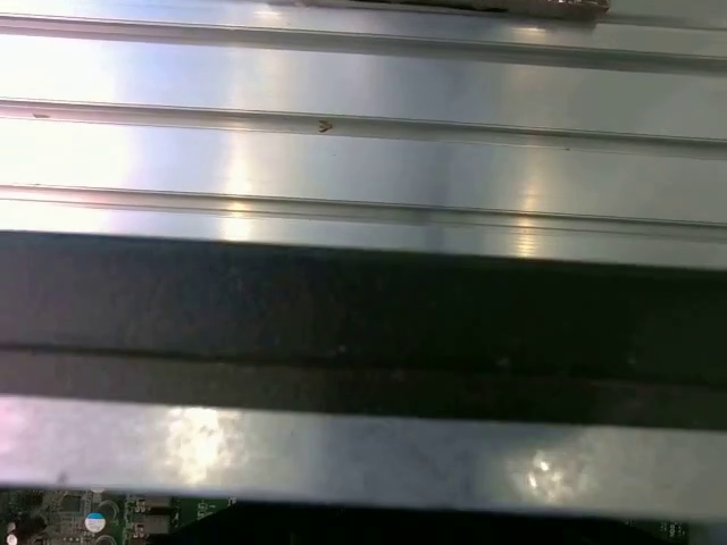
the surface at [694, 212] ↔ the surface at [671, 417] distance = 22.4 centimetres
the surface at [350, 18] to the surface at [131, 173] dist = 12.7 centimetres
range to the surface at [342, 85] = 21.2 centimetres
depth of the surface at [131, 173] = 21.2 centimetres
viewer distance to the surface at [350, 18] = 21.1 centimetres
